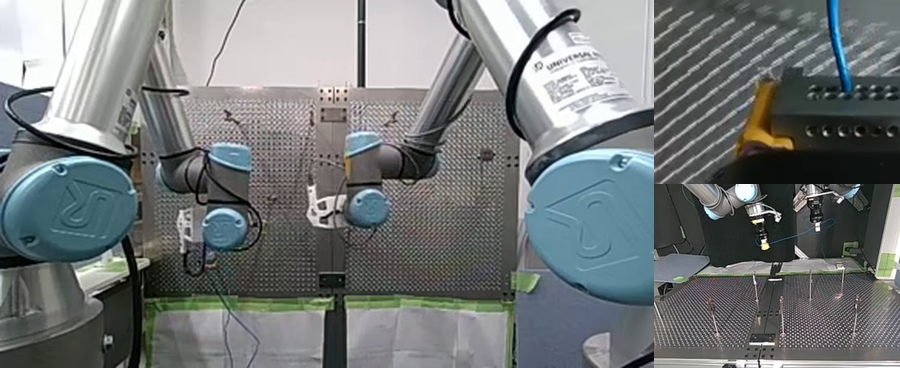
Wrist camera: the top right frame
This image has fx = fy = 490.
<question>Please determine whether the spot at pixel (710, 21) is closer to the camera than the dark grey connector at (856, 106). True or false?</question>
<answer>False</answer>
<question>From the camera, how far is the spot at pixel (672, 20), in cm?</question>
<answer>47.8</answer>
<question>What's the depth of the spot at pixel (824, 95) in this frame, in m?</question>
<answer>0.121</answer>
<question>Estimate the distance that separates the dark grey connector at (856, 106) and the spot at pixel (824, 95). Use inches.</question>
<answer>0.4</answer>
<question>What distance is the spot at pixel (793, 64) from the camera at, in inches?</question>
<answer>18.2</answer>
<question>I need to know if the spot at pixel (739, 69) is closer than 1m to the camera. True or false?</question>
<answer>True</answer>
